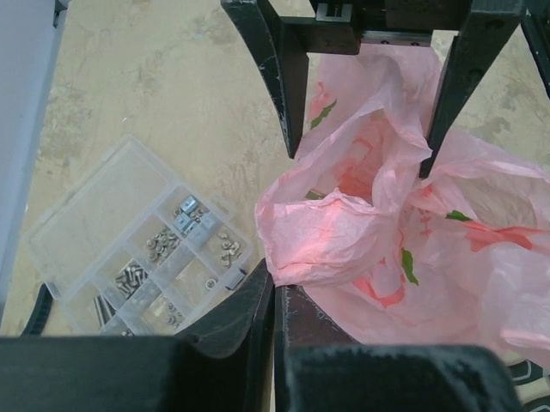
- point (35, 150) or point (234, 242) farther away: point (35, 150)
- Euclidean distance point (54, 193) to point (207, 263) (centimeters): 27
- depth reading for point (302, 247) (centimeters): 13
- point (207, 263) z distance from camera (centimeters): 44
